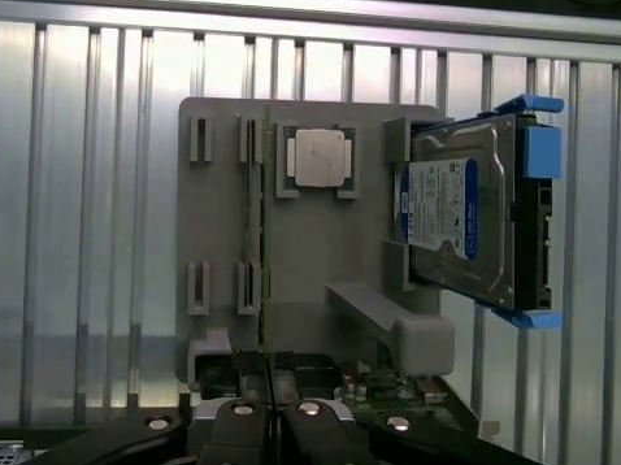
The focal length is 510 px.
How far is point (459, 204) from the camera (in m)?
0.307
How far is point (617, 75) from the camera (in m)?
0.443
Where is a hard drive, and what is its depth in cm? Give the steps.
Pixel: (473, 187)
Endpoints: (469, 296), (480, 116)
Size in pixels = sqrt((480 - 469)^2 + (296 - 116)^2) = 180 px
True size ≈ 10.4 cm
Depth = focal length * true size / size in pixels = 510 * 10.4 / 180 = 29.5 cm
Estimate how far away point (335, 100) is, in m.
0.408
